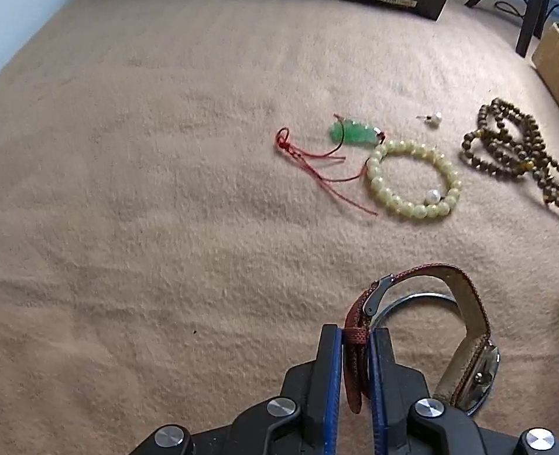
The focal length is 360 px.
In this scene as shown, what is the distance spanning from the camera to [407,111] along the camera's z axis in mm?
243

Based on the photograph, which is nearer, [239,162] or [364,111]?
[239,162]

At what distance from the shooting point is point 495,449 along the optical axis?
0.178ft

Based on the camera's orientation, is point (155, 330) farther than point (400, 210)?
No

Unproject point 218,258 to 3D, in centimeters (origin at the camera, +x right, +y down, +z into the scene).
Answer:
(-3.1, 1.5, 17.9)

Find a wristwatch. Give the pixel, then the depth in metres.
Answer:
(469,345), 0.116 metres

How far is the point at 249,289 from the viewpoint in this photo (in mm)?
171

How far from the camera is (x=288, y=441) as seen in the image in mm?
67

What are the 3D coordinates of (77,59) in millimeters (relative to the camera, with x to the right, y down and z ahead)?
(-198, -155, 275)

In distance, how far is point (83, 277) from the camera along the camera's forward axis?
17.1 centimetres

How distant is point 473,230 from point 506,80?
210 millimetres

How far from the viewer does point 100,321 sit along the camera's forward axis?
0.160 meters

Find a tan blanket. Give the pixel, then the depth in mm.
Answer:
(117,228), 186 mm

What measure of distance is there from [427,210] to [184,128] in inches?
6.31

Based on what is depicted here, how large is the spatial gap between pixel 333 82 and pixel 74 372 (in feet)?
0.826

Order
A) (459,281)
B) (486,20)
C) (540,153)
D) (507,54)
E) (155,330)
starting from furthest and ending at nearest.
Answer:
(486,20)
(507,54)
(540,153)
(155,330)
(459,281)

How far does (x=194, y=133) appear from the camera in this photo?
0.734 feet

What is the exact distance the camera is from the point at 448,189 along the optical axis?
20.5cm

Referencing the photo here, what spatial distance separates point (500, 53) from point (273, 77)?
0.894 feet
